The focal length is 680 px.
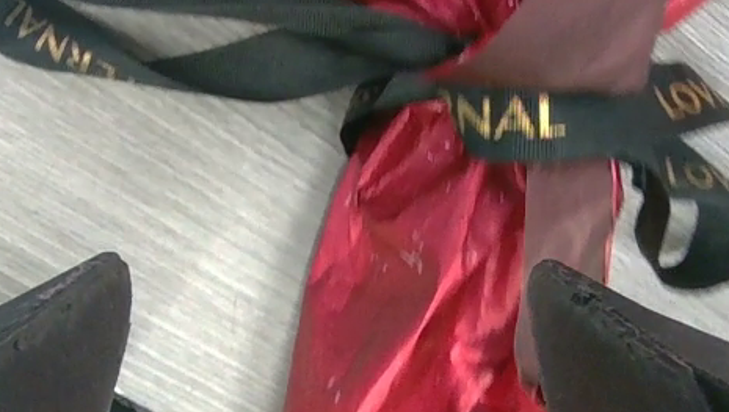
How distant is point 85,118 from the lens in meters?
0.226

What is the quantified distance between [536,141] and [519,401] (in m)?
0.093

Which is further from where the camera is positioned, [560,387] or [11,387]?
[560,387]

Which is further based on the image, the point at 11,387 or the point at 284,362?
the point at 284,362

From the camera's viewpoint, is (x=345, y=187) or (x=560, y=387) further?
(x=345, y=187)

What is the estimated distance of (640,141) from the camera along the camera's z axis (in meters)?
0.169

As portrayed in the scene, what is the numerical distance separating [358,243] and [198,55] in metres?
0.082

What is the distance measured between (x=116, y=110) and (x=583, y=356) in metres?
0.174

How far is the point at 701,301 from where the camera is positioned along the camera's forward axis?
0.272 metres

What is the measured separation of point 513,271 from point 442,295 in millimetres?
24

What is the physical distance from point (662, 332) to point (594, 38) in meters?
0.077

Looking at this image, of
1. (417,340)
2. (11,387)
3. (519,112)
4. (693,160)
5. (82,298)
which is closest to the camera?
(11,387)

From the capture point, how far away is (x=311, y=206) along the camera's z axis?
0.244 metres

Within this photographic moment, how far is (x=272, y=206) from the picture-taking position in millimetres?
243

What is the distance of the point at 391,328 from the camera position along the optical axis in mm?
213

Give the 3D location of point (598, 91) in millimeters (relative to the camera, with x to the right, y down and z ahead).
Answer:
(55, -27, 160)

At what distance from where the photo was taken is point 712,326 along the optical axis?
0.277 metres

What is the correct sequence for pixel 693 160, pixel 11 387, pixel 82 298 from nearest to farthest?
pixel 11 387
pixel 82 298
pixel 693 160

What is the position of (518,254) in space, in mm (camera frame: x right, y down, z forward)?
(47, 15, 209)

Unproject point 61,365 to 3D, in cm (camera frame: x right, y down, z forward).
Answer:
(-5.1, 2.7, 11.1)

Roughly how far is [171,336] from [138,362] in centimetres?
1.7

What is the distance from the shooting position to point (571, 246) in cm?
17.5

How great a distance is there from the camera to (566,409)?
0.413 ft
